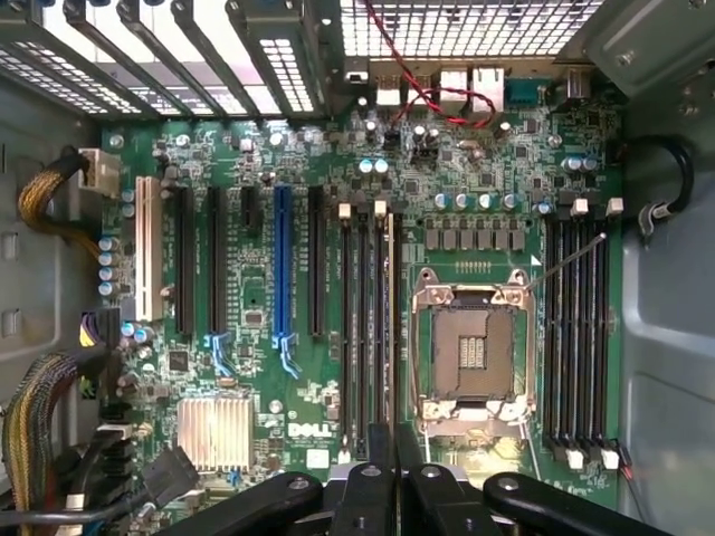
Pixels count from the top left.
line length the ram at pixel (392, 335) to the word DELL at pixel (307, 430) = 81 millimeters
the point at (154, 22) depth = 169 millimeters
camera-to-word DELL at pixel (307, 430) distance = 274 millimeters
